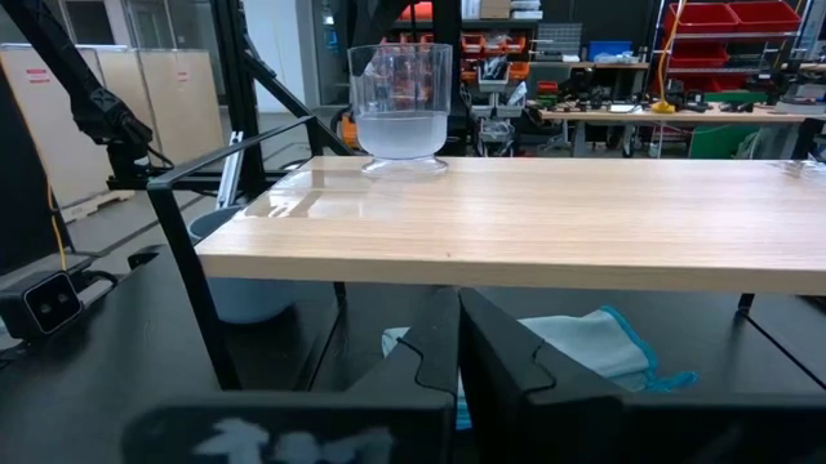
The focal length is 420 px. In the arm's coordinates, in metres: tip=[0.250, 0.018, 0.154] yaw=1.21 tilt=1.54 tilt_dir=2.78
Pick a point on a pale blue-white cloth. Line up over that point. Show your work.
Pale blue-white cloth: at (587, 348)
Where the gripper would land: (451, 380)
Gap right in the image ≈ 0.127 m
Gap up in the image ≈ 0.182 m
Image right, in the arm's axes = (cos(yaw), sin(yaw)) = (cos(1.21), sin(1.21)) = (0.353, 0.936)
Image up, in the arm's axes = (-sin(yaw), cos(yaw)) = (-0.936, 0.353)
Move = gap right × image right + gap up × image up = 0.127 × (0.353, 0.936) + 0.182 × (-0.936, 0.353) = (-0.126, 0.183) m
Goal = tip + move = (0.250, 0.018) + (-0.126, 0.183) = (0.124, 0.201) m
Distance to move = √((-0.126)² + 0.183²) = 0.222 m
Already lined up (within 0.02 m)? 0.222 ≥ 0.02, so no
